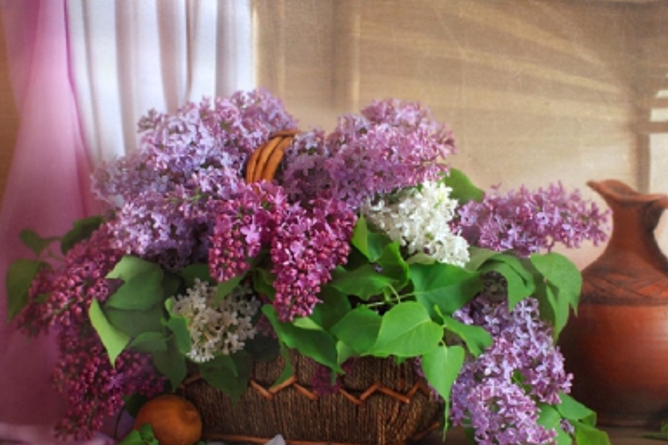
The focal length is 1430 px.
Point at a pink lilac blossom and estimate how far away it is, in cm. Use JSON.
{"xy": [82, 339], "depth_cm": 133.9}
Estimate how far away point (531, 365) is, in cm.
135.2
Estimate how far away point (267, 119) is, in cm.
140.9
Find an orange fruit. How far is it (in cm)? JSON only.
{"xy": [171, 421], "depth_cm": 134.6}
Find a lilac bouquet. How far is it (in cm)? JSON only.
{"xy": [315, 273], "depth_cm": 124.4}
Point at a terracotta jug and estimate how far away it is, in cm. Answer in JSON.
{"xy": [641, 317], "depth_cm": 146.2}
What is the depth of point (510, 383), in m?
1.32
